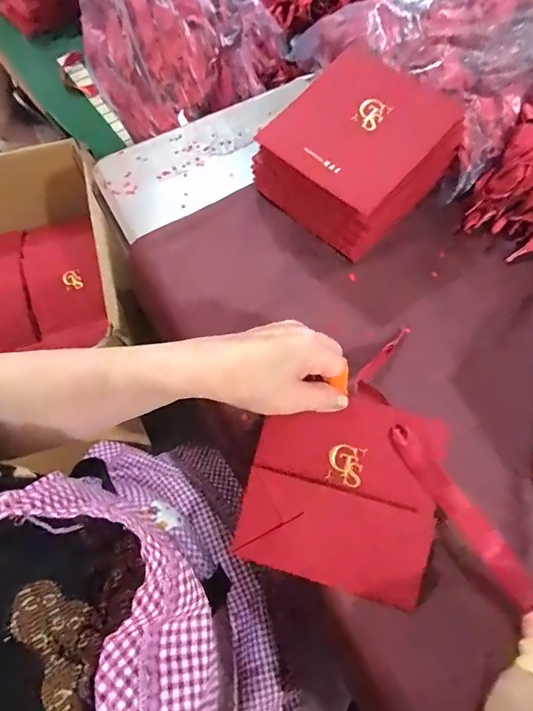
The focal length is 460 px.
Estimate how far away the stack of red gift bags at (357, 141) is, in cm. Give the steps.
Endpoints: (424, 82), (290, 217)
True size ≈ 18.8 cm
Size in pixels = sqrt((424 - 290)^2 + (217 - 82)^2) = 190 px
Depth = focal length * true size / size in pixels = 460 * 18.8 / 190 = 45.5 cm
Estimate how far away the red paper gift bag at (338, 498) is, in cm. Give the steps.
Endpoints: (372, 388), (318, 583)
True size ≈ 15.5 cm
Size in pixels = sqrt((372 - 318)^2 + (583 - 388)^2) = 202 px
Depth = focal length * true size / size in pixels = 460 * 15.5 / 202 = 35.3 cm
